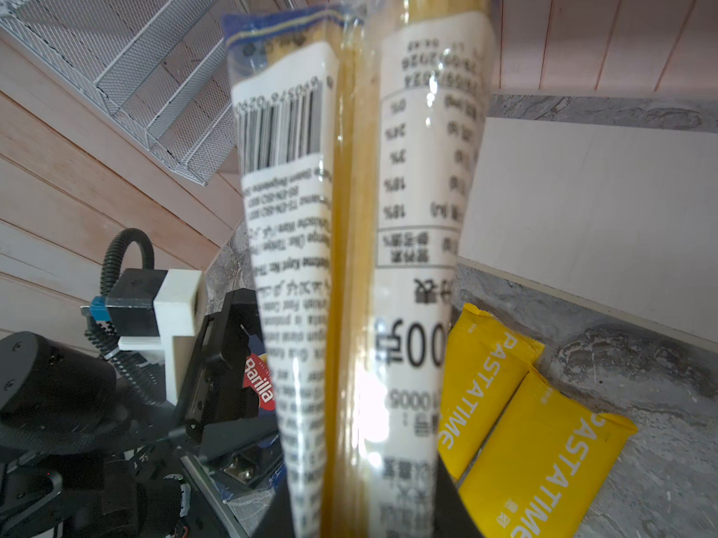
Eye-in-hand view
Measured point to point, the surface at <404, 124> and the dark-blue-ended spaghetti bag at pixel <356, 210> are 2 centimeters apart.
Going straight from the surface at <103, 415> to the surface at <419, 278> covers 26 centimeters.
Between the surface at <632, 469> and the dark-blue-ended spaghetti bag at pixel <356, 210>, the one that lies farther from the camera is the surface at <632, 469>.
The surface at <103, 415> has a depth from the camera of 21 centimeters.
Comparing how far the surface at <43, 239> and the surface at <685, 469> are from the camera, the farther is the surface at <43, 239>.
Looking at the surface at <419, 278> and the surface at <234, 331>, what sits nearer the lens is the surface at <419, 278>.
